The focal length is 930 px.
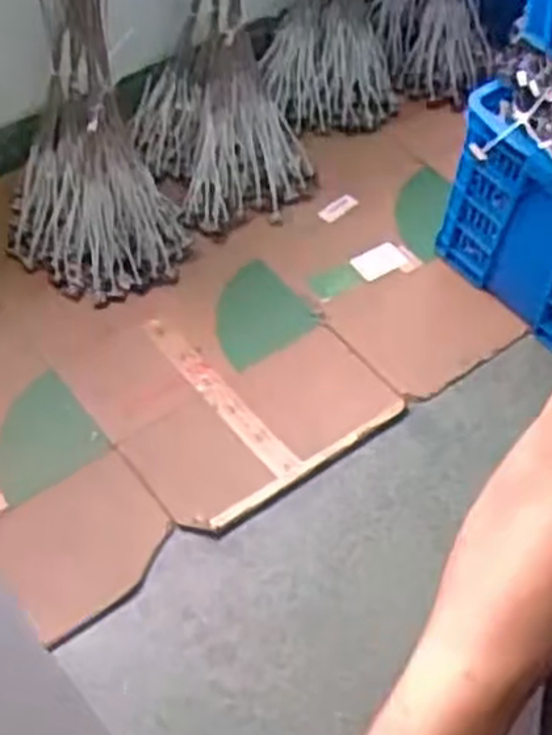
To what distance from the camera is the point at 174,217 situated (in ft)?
6.012

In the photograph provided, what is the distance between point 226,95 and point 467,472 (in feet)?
2.905

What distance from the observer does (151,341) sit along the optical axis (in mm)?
1687

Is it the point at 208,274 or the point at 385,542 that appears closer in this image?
the point at 385,542

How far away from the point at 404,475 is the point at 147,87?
0.957m

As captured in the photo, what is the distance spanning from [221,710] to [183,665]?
8.3 cm

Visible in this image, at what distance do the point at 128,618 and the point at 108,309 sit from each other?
608 mm

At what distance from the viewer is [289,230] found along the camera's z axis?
1904 millimetres

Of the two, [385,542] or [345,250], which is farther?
[345,250]

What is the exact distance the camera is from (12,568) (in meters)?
1.421

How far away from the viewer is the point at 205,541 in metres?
1.439

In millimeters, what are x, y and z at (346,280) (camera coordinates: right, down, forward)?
(144, -180, 1955)

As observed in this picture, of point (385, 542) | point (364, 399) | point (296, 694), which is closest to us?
point (296, 694)

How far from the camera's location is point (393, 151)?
2048mm

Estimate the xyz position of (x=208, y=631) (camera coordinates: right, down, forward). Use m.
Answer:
(-0.100, 0.387, 1.361)

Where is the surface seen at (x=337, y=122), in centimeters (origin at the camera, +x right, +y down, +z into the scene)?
(13.3, -53.8, 207.9)

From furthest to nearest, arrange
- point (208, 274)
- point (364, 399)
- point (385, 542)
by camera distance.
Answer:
point (208, 274)
point (364, 399)
point (385, 542)

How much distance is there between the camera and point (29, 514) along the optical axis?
1461 mm

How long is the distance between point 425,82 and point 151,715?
4.937ft

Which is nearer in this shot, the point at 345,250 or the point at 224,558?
the point at 224,558

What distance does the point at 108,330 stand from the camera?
5.532ft

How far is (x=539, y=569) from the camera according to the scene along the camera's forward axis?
0.399 meters

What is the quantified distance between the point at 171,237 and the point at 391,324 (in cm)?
45.8
